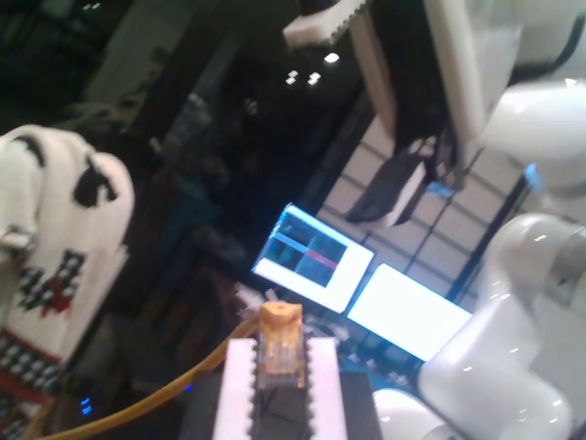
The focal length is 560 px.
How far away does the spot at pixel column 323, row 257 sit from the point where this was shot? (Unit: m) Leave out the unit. 2.76
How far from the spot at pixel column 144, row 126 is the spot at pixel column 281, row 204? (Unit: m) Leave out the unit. 0.90
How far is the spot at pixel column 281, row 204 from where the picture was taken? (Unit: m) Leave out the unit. 3.31
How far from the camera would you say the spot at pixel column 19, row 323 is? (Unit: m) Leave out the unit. 1.12
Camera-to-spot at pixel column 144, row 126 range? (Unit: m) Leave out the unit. 3.21
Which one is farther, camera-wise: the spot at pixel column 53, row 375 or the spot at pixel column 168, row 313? spot at pixel column 168, row 313
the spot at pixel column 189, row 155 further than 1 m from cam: yes
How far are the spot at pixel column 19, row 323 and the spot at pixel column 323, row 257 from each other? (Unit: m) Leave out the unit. 1.78
